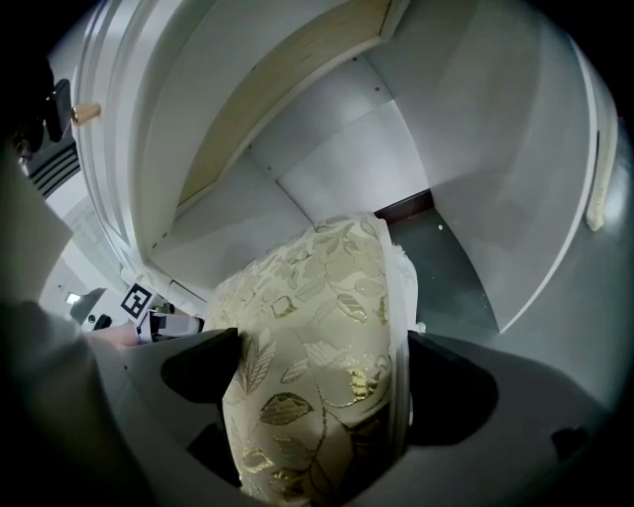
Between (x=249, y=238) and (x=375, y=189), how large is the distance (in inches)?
21.94

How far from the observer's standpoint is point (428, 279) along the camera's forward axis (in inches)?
19.23

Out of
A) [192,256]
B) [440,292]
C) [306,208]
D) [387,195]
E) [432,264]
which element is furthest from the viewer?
[306,208]

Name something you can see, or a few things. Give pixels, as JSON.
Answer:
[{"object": "cushion", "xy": [317, 348]}]

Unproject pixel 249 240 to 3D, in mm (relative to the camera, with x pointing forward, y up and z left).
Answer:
(475, 58, 228)

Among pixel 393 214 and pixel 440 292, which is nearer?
pixel 440 292

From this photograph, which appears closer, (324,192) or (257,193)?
(257,193)

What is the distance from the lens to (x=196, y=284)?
12.36 inches

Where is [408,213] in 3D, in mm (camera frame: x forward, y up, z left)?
(664, 220, -453)

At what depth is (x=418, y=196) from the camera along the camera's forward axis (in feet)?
1.921

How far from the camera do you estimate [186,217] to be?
31.8cm

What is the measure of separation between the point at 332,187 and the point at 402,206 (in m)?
0.348

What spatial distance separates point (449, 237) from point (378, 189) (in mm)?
361

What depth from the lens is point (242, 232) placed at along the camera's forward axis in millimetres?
460

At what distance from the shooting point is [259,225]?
52.5 cm

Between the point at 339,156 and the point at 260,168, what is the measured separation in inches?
13.74

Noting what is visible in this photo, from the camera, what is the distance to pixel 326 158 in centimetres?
53.7

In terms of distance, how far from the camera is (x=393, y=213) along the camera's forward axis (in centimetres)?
68.3
